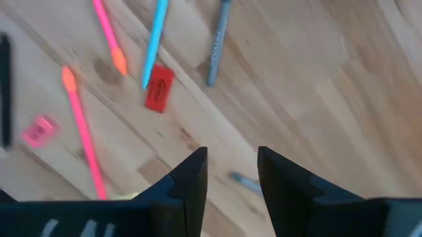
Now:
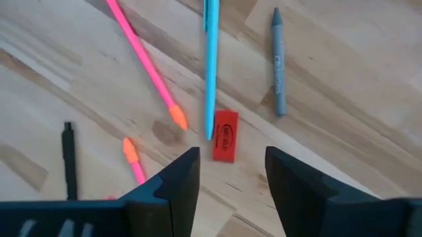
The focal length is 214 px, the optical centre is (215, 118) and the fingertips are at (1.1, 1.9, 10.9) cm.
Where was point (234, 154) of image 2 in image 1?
[164, 107]
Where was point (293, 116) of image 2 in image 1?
[220, 88]
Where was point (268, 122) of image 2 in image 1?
[198, 87]
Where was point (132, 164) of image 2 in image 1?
[71, 94]
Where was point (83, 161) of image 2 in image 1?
[19, 78]
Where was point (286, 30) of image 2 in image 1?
[233, 10]
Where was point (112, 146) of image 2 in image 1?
[50, 70]
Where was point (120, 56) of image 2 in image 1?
out of view
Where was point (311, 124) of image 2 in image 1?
[233, 99]
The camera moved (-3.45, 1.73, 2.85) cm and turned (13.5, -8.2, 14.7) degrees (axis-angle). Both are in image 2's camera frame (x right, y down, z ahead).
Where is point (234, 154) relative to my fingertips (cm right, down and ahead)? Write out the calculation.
Match in image 1: (164, 107)
Lens distortion: small
Without the rotation = (164, 107) rotated by (-13.5, 8.2, -14.7) degrees = (200, 167)
Shift in x = 200 − 234 = -34 px
Pixels from centre = 200 − 215 = -15 px
Depth = (focal length × move right − pixels from centre × move ahead) / shift = (214 × (-3.45) − (-15) × 2.85) / (-34) = (-738.3 − (-42.75)) / (-34) = -695.55 / (-34) = 20.5 cm
Right of the camera = (x − centre x) × depth / focal length = (234 − 215) × 20.5 / 214 = 1.8 cm
Down from the camera = (y − centre y) × depth / focal length = (154 − 118) × 20.5 / 214 = 3.4 cm
Offset = (right, down, depth) − fingertips = (1.8, 3.4, 20.5) − (1.1, 1.9, 10.9) = (0.7, 1.5, 9.6) cm
Between the fingers? no
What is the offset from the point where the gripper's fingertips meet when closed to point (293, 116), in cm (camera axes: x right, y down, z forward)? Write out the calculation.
Match in image 1: (220, 88)
Lens distortion: small
Without the rotation = (220, 88) rotated by (-13.5, 8.2, -14.7) degrees = (249, 134)
Shift in x = 249 − 293 = -44 px
Pixels from centre = 249 − 215 = 34 px
Depth = (focal length × move right − pixels from centre × move ahead) / shift = (214 × (-3.45) − 34 × 2.85) / (-44) = (-738.3 − 96.9) / (-44) = -835.2 / (-44) = 19.0 cm
Right of the camera = (x − centre x) × depth / focal length = (293 − 215) × 19.0 / 214 = 6.9 cm
Down from the camera = (y − centre y) × depth / focal length = (116 − 118) × 19.0 / 214 = -0.2 cm
Offset = (right, down, depth) − fingertips = (6.9, -0.2, 19.0) − (1.1, 1.9, 10.9) = (5.8, -2.1, 8.1) cm
Between the fingers? no
